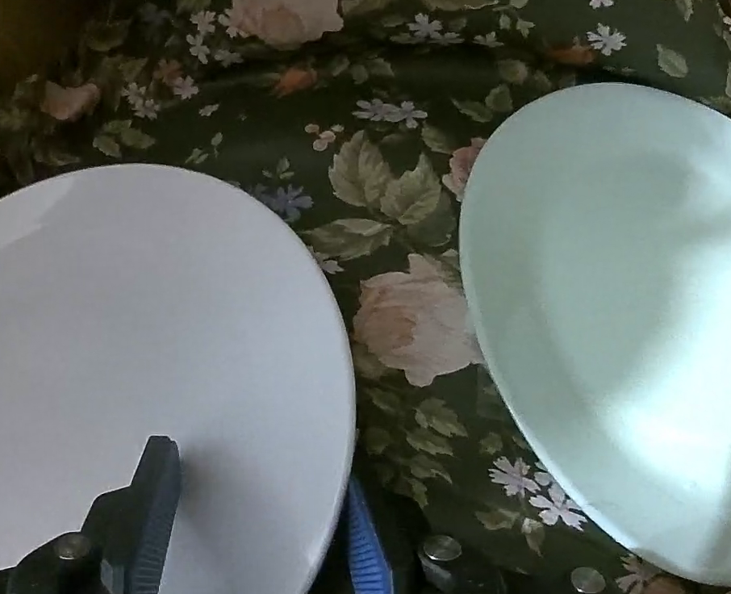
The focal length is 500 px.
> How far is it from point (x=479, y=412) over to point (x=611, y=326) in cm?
5.3
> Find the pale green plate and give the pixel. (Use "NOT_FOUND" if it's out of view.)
(x=666, y=323)
